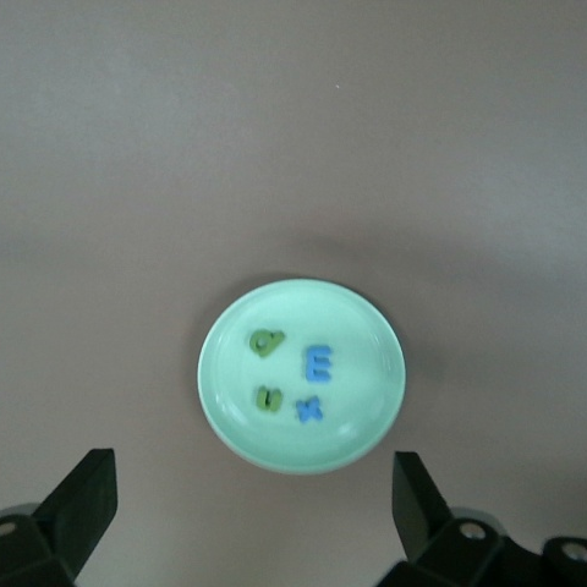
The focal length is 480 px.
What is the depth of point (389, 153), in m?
0.433
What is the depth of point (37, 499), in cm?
52.6
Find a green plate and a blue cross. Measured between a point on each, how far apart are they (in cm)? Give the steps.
Green plate: pixel (335, 367), depth ≈ 48.0 cm
Blue cross: pixel (308, 409), depth ≈ 48.3 cm
Difference across the image ≈ 5.1 cm
Depth difference = 48.3 - 48.0 = 0.3 cm
Total distance = sqrt(difference across the image^2 + depth difference^2) = sqrt(5.1^2 + 0.3^2) = 5.1 cm
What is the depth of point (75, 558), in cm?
12.1
